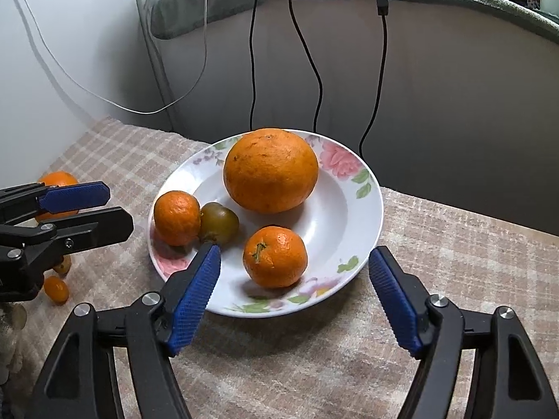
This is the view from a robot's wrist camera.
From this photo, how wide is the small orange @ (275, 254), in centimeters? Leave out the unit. 3.6
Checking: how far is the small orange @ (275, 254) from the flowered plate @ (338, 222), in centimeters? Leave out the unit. 6.7
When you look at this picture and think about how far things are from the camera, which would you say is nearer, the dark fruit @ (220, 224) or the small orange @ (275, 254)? small orange
